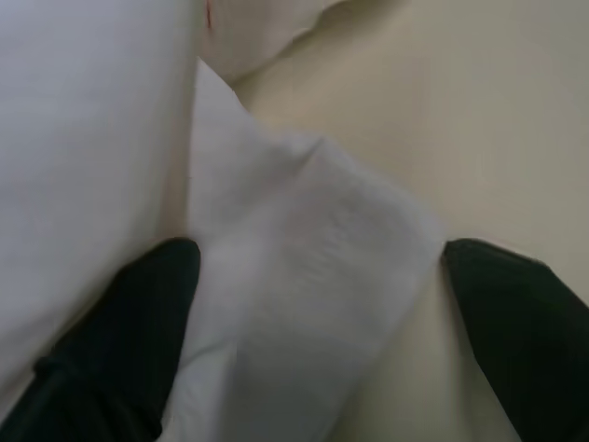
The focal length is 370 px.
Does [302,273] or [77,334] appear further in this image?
[302,273]

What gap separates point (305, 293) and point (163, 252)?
0.035 metres

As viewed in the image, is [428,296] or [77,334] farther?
[428,296]

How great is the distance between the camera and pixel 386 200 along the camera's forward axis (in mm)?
89

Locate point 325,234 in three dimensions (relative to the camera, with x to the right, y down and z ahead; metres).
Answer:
(0.008, 0.003, 0.093)

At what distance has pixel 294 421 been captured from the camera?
8.3cm

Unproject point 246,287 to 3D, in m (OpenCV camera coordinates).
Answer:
(-0.012, 0.017, 0.095)

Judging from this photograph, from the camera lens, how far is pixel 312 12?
0.437 feet

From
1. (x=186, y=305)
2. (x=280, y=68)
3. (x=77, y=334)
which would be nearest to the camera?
(x=77, y=334)

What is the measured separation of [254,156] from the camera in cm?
9.7

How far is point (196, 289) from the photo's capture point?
3.56 inches

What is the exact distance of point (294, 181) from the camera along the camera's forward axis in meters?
0.096

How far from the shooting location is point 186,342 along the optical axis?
0.288 ft

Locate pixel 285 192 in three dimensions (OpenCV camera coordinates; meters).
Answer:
(-0.002, -0.007, 0.097)

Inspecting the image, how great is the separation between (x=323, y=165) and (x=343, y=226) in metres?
0.016

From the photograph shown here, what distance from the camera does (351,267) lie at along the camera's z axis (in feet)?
0.293

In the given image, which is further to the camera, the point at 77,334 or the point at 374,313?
the point at 374,313

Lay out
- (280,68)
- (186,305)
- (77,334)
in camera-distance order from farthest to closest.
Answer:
(280,68)
(186,305)
(77,334)

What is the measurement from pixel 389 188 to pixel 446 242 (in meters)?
0.020

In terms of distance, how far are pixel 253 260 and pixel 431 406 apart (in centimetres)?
5.7

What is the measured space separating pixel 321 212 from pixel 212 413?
5.4 cm

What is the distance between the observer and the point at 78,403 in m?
0.057
